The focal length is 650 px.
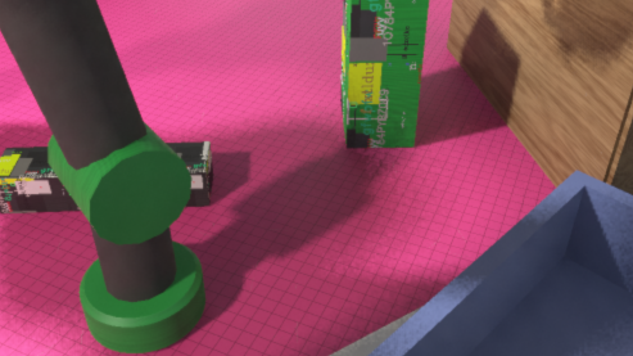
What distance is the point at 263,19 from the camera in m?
0.898

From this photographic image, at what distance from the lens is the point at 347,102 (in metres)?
0.621

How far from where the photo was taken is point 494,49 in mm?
689

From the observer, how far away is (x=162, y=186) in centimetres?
39.0

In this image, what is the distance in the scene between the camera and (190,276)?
18.19 inches

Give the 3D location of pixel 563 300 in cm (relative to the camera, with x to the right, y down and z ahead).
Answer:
(18.3, 9.0, 48.7)

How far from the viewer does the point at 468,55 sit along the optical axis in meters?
0.763

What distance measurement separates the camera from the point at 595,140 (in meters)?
0.527

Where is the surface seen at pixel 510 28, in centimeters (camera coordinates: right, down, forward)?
(19.6, -15.1, 64.8)

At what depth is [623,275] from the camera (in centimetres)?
49.1

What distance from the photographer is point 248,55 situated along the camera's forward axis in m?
0.810
